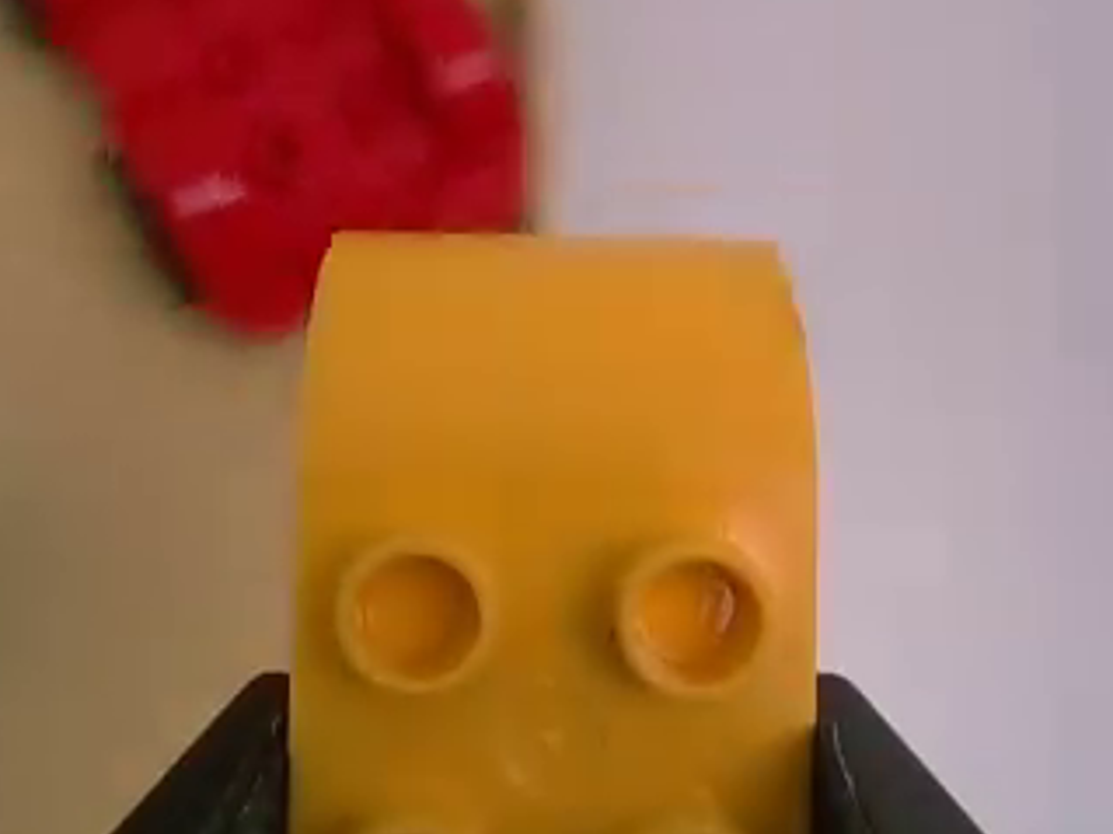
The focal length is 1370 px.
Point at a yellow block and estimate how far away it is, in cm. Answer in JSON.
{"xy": [556, 535], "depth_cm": 8.5}
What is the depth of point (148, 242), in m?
0.21
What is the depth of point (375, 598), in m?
0.09
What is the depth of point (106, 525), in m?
0.21
